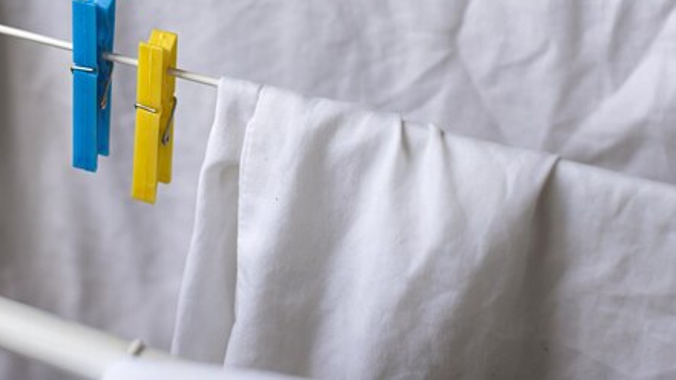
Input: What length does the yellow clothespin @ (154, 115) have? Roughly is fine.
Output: About 68mm
